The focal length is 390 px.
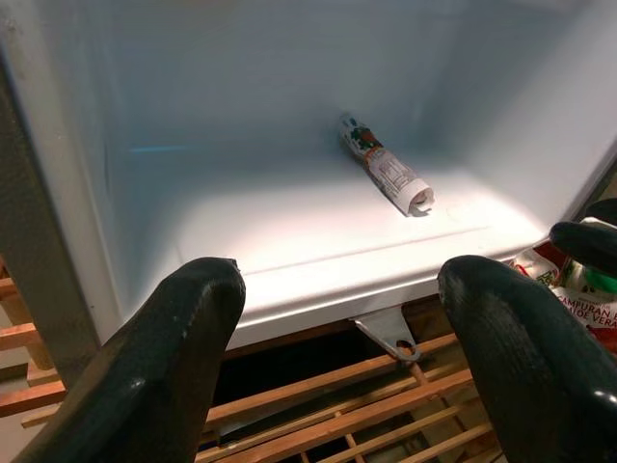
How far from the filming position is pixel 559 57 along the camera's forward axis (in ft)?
1.055

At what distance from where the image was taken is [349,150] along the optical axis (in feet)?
1.354

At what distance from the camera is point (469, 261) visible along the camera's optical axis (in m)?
0.094

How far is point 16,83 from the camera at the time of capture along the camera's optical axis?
0.353 ft

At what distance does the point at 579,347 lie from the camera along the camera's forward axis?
0.060 m

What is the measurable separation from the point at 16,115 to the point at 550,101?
37.4 cm

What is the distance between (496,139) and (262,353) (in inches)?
11.82

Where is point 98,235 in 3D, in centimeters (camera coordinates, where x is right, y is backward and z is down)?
(-9.0, -16.6, 0.2)

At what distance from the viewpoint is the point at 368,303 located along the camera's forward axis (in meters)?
0.287

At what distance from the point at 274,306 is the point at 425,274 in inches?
4.98

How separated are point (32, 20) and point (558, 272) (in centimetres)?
31.8

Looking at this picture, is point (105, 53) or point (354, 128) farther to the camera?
point (354, 128)

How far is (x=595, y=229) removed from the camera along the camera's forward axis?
0.235 meters

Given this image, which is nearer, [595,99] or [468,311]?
[468,311]

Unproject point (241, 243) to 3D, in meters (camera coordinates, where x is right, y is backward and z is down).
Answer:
(-0.052, -0.289, 0.009)

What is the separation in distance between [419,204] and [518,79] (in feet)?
0.480

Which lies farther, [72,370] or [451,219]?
[451,219]

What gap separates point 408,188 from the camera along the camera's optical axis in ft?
1.122

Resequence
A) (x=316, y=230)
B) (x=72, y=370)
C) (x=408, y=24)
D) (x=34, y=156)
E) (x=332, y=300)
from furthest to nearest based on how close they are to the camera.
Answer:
(x=408, y=24)
(x=316, y=230)
(x=332, y=300)
(x=72, y=370)
(x=34, y=156)

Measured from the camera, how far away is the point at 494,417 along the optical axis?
0.253 ft

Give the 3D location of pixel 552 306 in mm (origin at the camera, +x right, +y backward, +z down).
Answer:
(42, -68, 13)

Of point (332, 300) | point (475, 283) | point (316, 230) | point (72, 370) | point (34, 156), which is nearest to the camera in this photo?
point (475, 283)

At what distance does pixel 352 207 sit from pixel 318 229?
4.6cm
